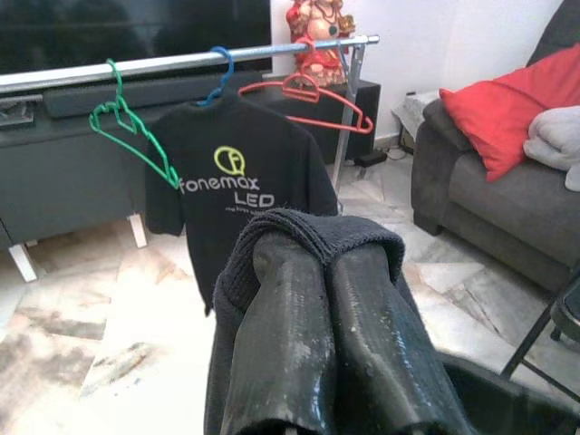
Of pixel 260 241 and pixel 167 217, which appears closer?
pixel 260 241

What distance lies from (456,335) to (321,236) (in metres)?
1.213

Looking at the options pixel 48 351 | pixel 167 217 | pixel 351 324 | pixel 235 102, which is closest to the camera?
pixel 351 324

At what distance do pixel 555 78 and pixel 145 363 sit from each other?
1.672 meters

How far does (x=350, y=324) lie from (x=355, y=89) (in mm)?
1004

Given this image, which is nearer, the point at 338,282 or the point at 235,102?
the point at 338,282

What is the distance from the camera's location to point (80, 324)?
1.138m

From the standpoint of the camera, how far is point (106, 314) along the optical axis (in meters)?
1.171

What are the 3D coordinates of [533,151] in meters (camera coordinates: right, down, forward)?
(0.773, -0.207, 1.142)

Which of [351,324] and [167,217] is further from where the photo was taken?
[167,217]

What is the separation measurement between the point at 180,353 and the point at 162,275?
356 mm

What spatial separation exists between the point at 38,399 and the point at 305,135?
3.158 ft

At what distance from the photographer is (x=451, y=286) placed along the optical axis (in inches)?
51.00

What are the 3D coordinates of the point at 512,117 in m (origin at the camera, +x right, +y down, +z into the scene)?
(0.755, -0.337, 1.220)

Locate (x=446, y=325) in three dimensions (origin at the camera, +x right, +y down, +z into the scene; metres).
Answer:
(0.501, 0.345, 1.153)

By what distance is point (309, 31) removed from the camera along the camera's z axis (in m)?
1.574

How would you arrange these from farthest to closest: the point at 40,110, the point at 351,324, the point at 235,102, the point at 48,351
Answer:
1. the point at 40,110
2. the point at 48,351
3. the point at 235,102
4. the point at 351,324

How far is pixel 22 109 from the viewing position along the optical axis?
1196 mm

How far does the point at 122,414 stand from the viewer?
0.912m

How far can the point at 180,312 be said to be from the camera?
3.856 ft

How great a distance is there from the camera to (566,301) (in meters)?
0.701

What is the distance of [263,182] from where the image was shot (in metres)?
0.780

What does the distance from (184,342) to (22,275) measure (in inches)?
28.17
